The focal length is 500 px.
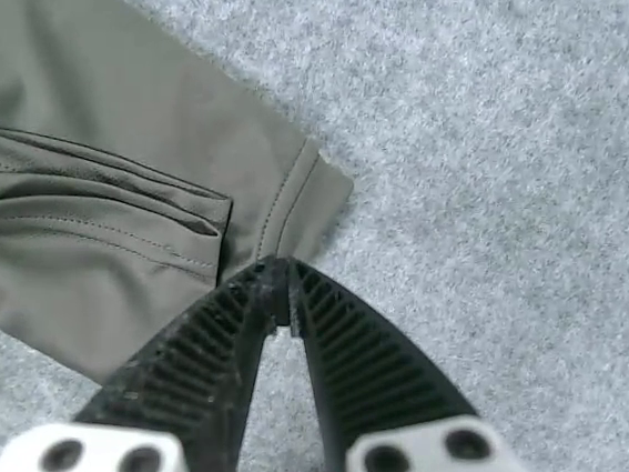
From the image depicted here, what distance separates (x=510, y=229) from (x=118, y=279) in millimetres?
179

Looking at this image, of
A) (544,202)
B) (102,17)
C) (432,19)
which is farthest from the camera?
(544,202)

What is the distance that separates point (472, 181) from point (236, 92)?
11.2 centimetres

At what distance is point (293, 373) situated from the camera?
240mm

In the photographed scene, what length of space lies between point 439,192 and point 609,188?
0.086 meters

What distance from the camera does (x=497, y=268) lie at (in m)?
0.244

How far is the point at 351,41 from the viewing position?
0.203 m

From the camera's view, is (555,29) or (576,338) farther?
(576,338)

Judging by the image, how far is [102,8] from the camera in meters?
0.183

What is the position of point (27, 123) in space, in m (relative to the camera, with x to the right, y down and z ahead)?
(-0.110, -0.043, 0.190)

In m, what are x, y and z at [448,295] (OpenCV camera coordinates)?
(0.064, 0.028, 0.243)

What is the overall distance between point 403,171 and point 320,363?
0.452 feet

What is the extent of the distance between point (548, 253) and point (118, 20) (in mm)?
216

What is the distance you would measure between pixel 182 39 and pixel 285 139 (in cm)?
5.6

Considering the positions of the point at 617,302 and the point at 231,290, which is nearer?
the point at 231,290

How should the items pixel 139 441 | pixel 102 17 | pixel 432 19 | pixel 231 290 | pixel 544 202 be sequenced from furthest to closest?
pixel 544 202 > pixel 432 19 > pixel 102 17 > pixel 231 290 > pixel 139 441

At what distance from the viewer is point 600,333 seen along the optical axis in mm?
266

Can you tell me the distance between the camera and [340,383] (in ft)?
0.306

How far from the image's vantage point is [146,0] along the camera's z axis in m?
0.185

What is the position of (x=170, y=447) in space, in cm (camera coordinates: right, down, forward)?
(-2.1, 3.1, 7.5)

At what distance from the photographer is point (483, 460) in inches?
2.94

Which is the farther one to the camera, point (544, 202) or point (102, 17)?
point (544, 202)

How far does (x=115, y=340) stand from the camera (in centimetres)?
21.9
